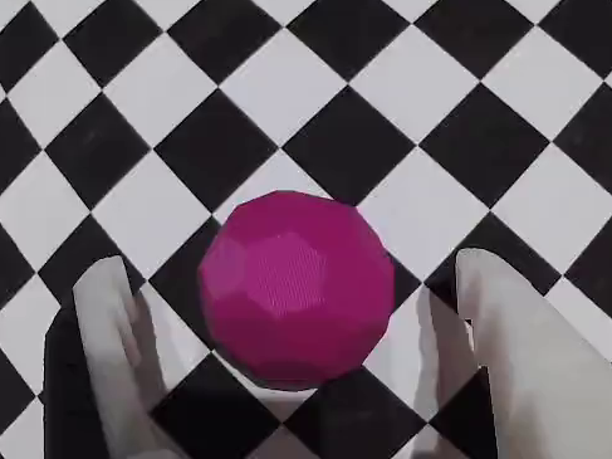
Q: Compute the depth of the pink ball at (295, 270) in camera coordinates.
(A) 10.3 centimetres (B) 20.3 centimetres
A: (A)
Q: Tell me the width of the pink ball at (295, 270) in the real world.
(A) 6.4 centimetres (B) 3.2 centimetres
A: (B)
